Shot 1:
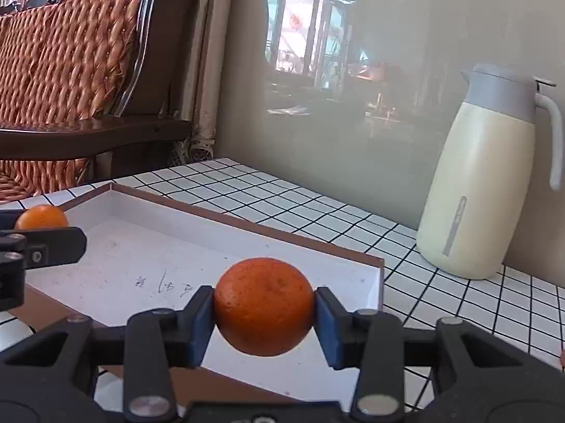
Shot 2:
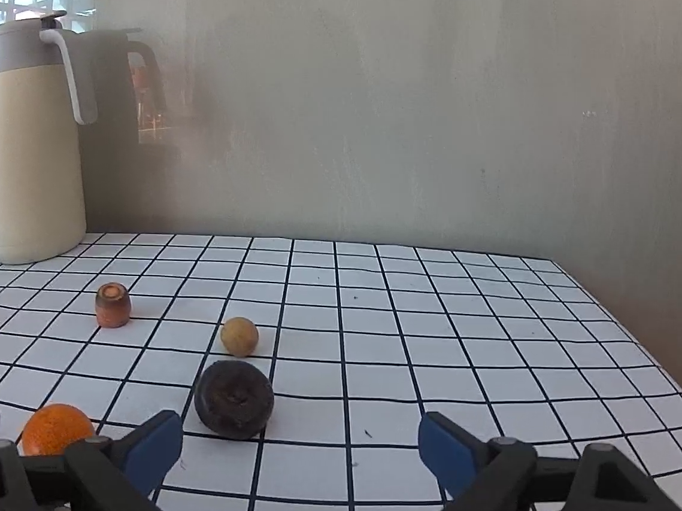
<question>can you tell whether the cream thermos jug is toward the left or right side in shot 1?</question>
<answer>Right.</answer>
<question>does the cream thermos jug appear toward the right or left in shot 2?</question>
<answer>Left.</answer>
